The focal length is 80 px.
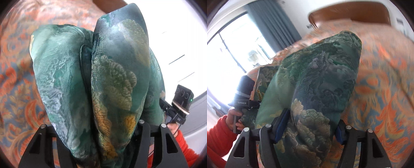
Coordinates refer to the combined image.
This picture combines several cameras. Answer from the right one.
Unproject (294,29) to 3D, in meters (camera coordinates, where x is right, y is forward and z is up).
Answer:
(-0.430, 1.774, 1.710)

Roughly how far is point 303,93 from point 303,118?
27mm

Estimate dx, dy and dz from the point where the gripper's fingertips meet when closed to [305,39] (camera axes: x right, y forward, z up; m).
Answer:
(-0.058, 0.896, 0.785)

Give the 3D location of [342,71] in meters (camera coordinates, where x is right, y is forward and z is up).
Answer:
(0.038, 0.086, 0.021)

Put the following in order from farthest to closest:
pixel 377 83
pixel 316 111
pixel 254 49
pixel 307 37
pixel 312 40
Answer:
pixel 254 49
pixel 307 37
pixel 312 40
pixel 377 83
pixel 316 111

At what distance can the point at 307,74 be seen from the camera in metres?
0.091

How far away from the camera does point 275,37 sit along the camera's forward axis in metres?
1.486

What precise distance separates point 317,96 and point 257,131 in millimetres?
76

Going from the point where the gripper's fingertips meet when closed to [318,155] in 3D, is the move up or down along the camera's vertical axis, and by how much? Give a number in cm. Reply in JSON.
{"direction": "down", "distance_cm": 3.2}

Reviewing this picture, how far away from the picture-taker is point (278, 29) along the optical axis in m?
1.465

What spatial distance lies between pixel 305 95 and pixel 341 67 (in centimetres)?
5.3

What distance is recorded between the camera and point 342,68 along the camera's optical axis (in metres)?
0.087

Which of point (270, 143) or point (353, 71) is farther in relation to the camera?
point (353, 71)

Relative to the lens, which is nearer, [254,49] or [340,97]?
[340,97]

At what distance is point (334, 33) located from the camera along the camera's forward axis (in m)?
0.665

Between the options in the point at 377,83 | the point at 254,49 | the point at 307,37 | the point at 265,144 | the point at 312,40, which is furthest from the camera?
the point at 254,49

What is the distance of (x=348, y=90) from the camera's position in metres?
0.084

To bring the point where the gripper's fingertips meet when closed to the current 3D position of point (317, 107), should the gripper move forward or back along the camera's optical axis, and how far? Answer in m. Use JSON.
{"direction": "back", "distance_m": 0.053}

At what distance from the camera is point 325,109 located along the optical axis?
0.076 m

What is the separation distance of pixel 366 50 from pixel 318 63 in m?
0.298

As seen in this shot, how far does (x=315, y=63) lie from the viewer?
94 millimetres

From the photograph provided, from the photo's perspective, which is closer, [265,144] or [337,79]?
[265,144]

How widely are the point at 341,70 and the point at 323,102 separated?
43 millimetres

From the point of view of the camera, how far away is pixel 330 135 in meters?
0.071

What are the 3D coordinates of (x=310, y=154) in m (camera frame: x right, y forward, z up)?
(0.001, 0.060, -0.065)

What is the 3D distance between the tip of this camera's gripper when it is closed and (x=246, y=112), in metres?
0.191

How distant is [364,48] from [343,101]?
1.080ft
